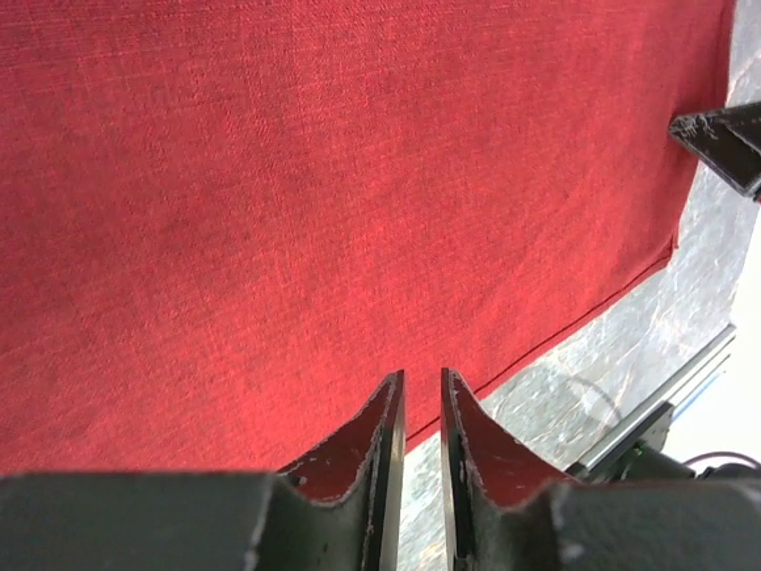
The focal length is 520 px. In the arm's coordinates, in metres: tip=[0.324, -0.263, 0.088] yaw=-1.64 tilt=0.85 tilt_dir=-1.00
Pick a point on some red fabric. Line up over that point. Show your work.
Red fabric: pixel (272, 204)
Going straight down, the gripper lands at: (288, 306)
Offset right in the image ≈ -0.003 m
Offset up in the image ≈ 0.041 m
Image right, in the arm's axes = (cos(yaw), sin(yaw)) = (cos(-1.64), sin(-1.64)) = (-0.069, -0.998)
Image up, in the arm's axes = (-sin(yaw), cos(yaw)) = (0.998, -0.069)
Move = offset right × image right + offset up × image up = -0.003 × (-0.069, -0.998) + 0.041 × (0.998, -0.069) = (0.041, 0.000) m
New position = tip + move = (0.324, -0.263) + (0.041, 0.000) = (0.365, -0.263) m
Distance to move = √(0.041² + 0.000²) = 0.041 m
Lined up to begin with (within 0.02 m)? 0.041 ≥ 0.02, so no
